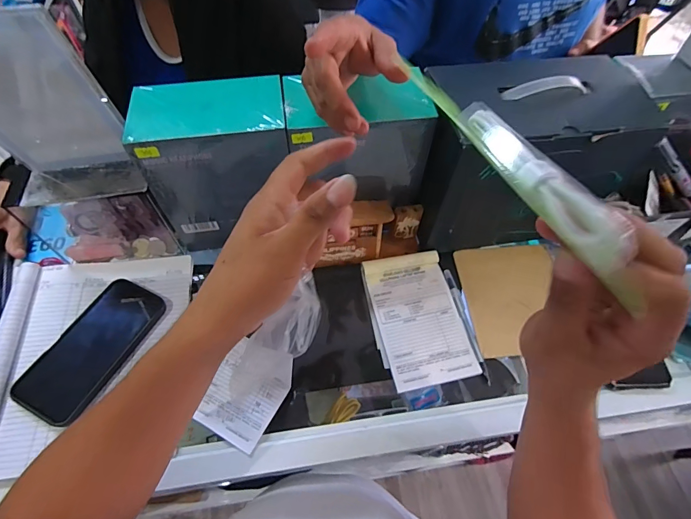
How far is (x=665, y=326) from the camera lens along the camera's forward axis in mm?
200

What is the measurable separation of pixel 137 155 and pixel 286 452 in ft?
1.138

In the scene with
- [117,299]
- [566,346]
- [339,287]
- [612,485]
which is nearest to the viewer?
[566,346]

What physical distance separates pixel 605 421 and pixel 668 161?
104.7 cm

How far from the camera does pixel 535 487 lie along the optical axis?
12.05 inches

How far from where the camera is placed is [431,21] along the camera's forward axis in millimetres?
591

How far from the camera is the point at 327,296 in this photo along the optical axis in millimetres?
779

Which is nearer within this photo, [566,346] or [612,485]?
[566,346]

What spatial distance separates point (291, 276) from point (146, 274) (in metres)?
0.349

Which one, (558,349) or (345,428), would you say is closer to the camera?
(558,349)

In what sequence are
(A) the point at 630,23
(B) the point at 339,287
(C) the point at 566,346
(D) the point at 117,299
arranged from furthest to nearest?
(B) the point at 339,287 → (A) the point at 630,23 → (D) the point at 117,299 → (C) the point at 566,346

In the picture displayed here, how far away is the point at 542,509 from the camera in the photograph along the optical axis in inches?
12.13

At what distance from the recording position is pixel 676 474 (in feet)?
4.409

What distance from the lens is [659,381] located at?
44.8cm

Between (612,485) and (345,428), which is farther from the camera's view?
(612,485)

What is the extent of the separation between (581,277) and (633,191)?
1.244 ft

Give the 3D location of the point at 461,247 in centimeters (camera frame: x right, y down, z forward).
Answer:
(16.6, -1.7, 54.3)

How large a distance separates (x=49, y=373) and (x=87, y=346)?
0.144ft

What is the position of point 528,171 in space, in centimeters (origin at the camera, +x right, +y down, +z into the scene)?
(9.5, -4.6, 19.7)

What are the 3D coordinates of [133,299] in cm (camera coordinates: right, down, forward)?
(-27.1, 5.1, 48.6)

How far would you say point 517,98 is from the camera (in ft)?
1.329

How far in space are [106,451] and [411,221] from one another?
39.8 cm

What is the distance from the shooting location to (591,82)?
421 mm
